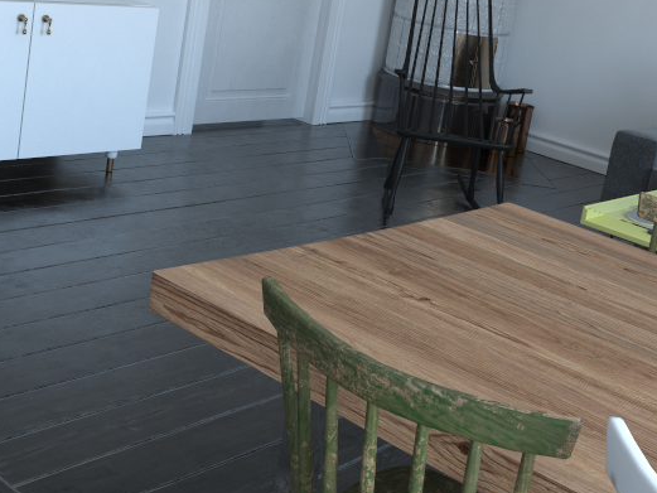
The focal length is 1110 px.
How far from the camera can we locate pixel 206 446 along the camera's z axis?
8.91ft

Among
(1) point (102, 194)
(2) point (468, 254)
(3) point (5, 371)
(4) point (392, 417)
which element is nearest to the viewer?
(4) point (392, 417)

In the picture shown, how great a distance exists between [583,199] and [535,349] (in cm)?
417

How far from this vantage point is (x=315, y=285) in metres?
1.78

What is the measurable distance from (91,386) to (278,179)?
2.32 metres

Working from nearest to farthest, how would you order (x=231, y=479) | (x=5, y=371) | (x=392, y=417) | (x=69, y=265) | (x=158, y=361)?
(x=392, y=417) → (x=231, y=479) → (x=5, y=371) → (x=158, y=361) → (x=69, y=265)

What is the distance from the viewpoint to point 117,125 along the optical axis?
464 cm

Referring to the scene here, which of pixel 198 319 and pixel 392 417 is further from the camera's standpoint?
pixel 198 319

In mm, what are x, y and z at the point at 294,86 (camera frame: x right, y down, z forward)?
(-195, -913, 6286)

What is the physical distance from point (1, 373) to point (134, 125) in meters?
1.98

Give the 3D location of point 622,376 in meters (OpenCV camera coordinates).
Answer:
(0.43, 0.19, 1.62)

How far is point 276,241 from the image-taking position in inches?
168

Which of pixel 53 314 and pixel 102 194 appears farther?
pixel 102 194

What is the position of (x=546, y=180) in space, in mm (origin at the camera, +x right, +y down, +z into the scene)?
(1182, -354, 5972)

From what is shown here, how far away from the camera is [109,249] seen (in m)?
3.90

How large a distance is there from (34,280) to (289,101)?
3.00 meters

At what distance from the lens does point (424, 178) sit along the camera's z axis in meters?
5.59

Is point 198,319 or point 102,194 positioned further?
point 102,194

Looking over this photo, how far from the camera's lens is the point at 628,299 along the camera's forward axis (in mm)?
1961

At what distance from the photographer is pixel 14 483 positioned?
2449mm

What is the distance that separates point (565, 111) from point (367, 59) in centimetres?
122

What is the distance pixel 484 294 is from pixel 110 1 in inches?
308

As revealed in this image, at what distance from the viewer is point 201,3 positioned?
5.46 metres
